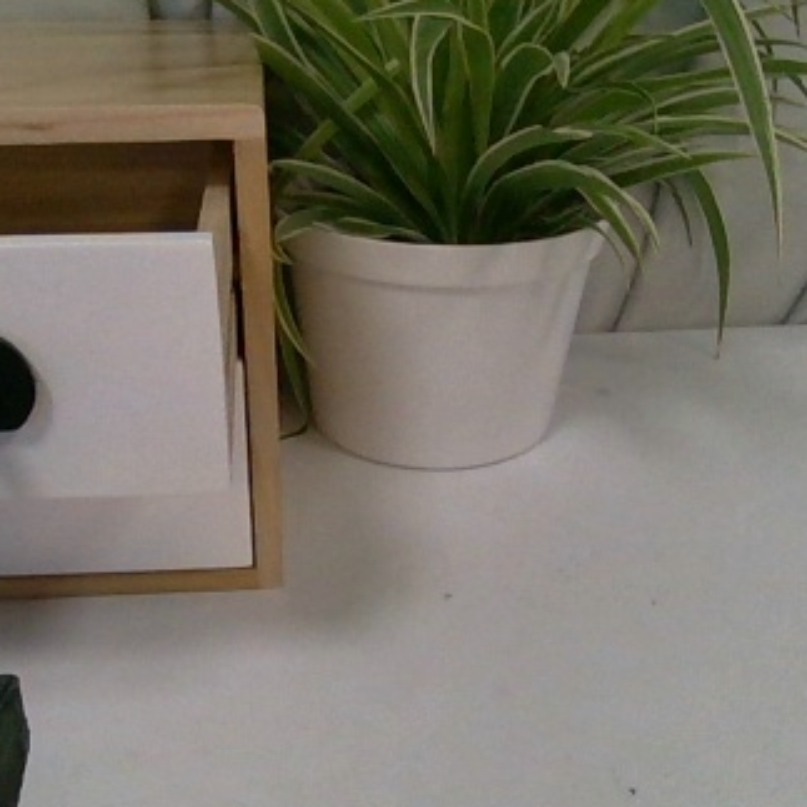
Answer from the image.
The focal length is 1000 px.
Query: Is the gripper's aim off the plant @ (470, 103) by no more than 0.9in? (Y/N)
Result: N.
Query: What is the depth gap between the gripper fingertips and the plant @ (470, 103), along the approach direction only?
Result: About 0.389m.
